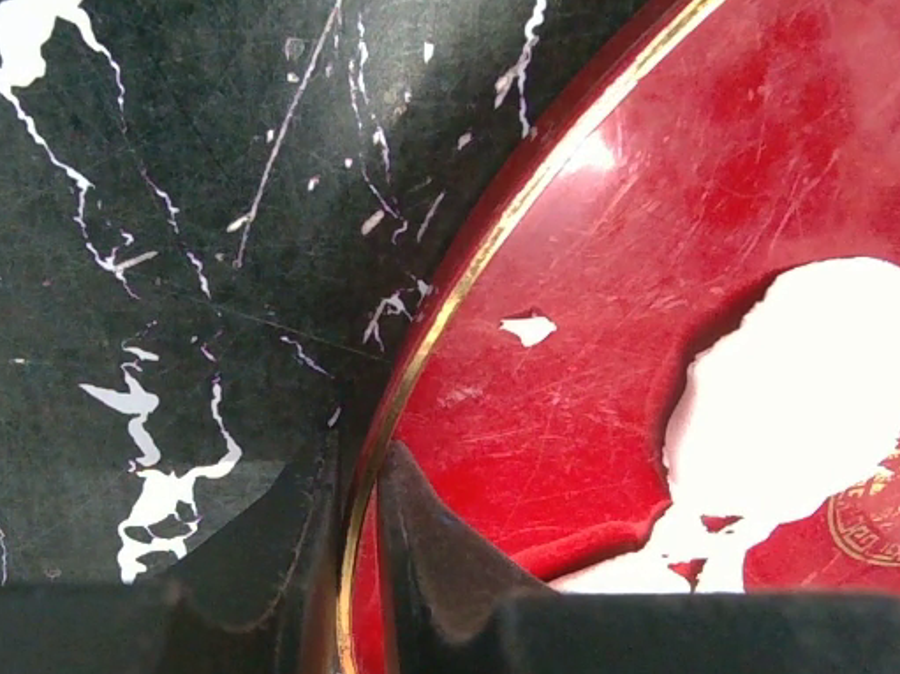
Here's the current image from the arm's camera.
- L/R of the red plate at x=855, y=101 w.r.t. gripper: right
